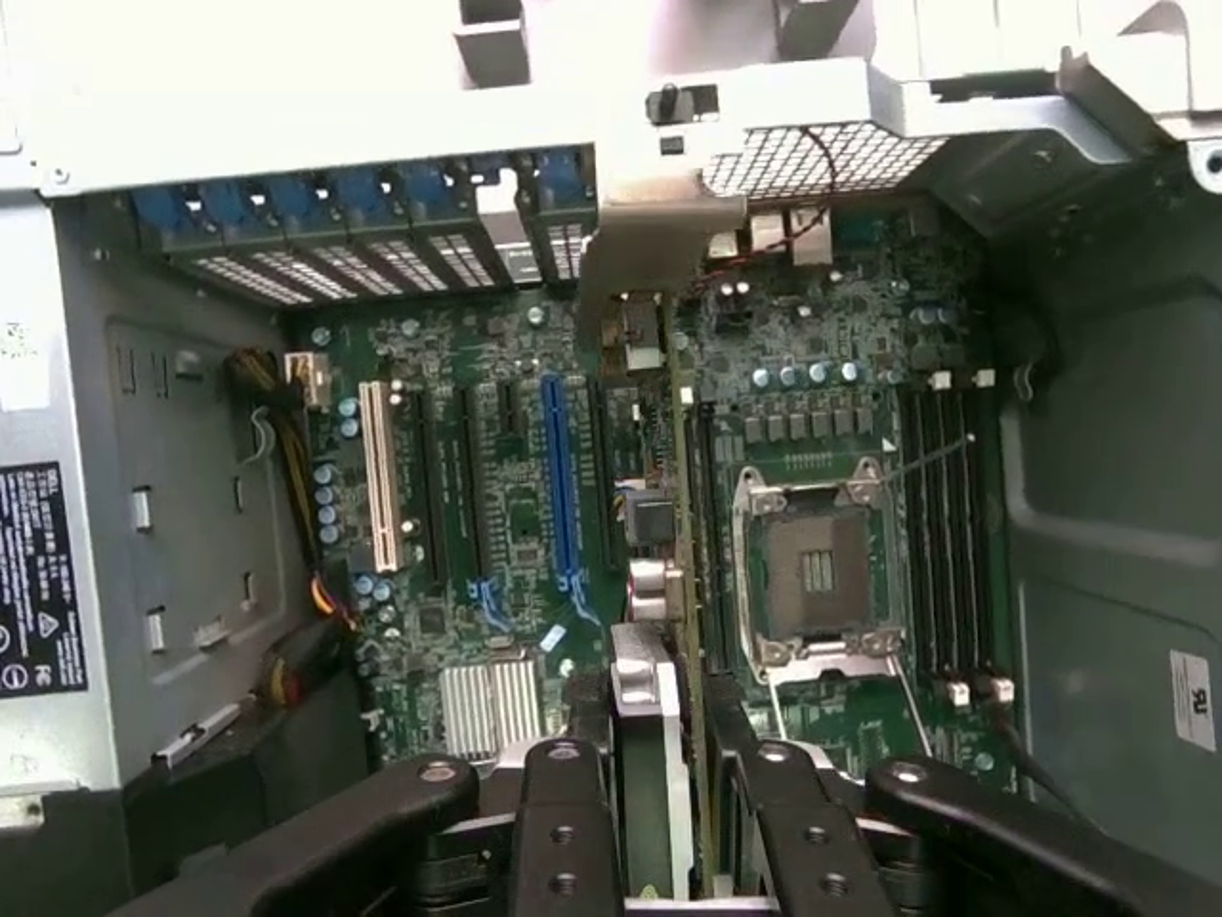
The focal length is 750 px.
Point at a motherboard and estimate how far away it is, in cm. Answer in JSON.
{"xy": [499, 469], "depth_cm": 35.1}
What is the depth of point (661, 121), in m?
0.200
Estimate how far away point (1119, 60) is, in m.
0.203
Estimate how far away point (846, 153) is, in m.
0.265
